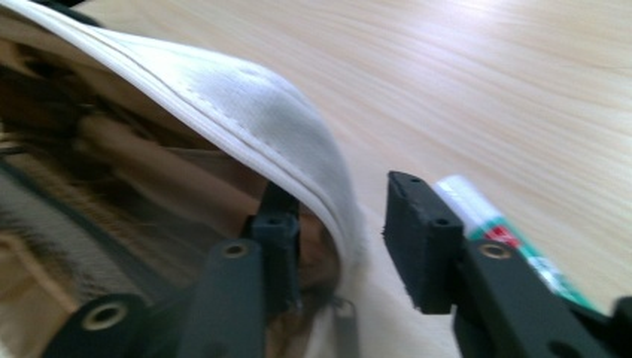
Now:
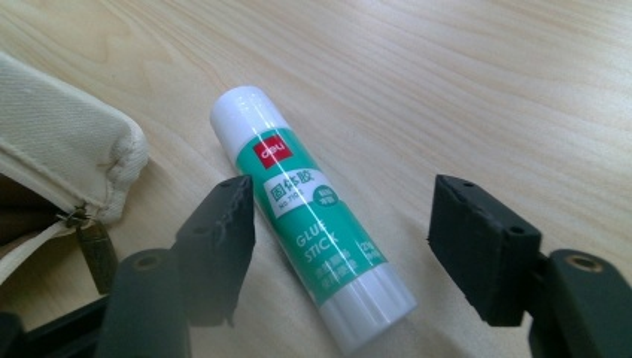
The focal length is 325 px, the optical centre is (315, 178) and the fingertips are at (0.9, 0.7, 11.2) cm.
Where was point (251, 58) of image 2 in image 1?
[420, 138]
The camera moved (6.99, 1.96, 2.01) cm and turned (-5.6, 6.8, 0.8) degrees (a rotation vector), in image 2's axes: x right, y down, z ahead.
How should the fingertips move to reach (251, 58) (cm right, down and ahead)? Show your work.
In image 1: (420, 138)
Lens distortion: small
Without the rotation = (420, 138) rotated by (5.6, -6.8, -0.8) degrees = (379, 106)
Shift in x = 379 − 251 = 128 px
Pixels from centre = 379 − 315 = 64 px
Depth = (focal length × move right − pixels from centre × move ahead) / shift = (325 × 6.99 − 64 × 2.01) / 128 = (2271.75 − 128.64) / 128 = 2143.11 / 128 = 16.7 cm
Right of the camera = (x − centre x) × depth / focal length = (251 − 315) × 16.7 / 325 = -3.3 cm
Down from the camera = (y − centre y) × depth / focal length = (58 − 178) × 16.7 / 325 = -6.2 cm
From the fingertips = (right, down, depth) − fingertips = (-3.3, -6.2, 16.7) − (0.9, 0.7, 11.2) = (-4.2, -6.9, 5.5) cm
Would closing now pinch that exact spot? no
